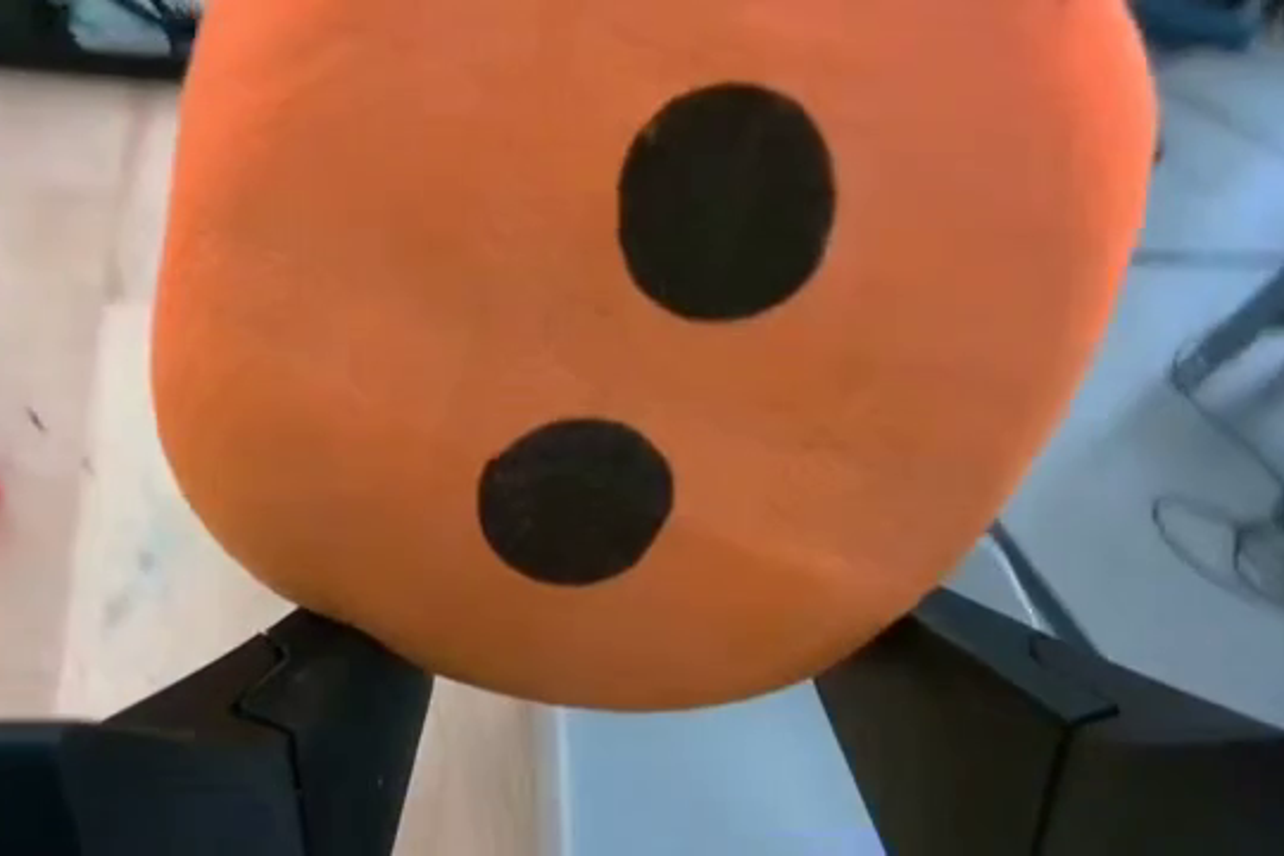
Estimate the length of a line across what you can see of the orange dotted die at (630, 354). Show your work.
True span ≈ 7.8 cm
Edge pixels: (155, 354), (1090, 354)
Span in the image = 1090 − 155 = 935 px
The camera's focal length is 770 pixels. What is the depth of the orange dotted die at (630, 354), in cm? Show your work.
Distance from the camera = focal length × true span / span in the image = 770 × 7.8 / 935 = 6.4 cm
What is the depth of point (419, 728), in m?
0.09
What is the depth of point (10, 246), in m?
0.39
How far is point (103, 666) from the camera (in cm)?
25.2
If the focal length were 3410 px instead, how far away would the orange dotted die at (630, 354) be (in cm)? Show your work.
Distance from the camera = focal length × true span / span in the image = 3410 × 7.8 / 935 = 28.4 cm
